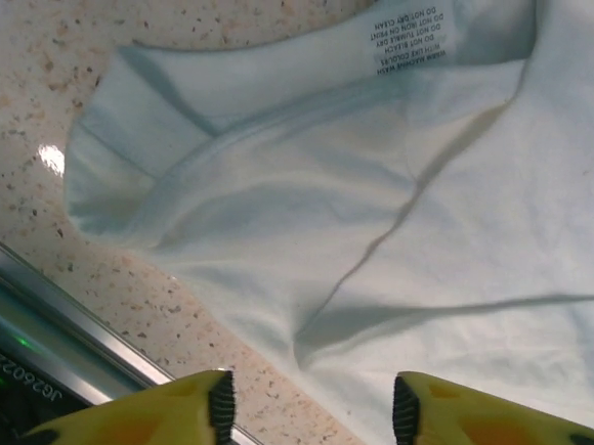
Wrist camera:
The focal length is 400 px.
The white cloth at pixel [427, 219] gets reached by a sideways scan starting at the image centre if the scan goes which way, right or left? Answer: right
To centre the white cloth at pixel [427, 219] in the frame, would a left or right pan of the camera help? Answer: right
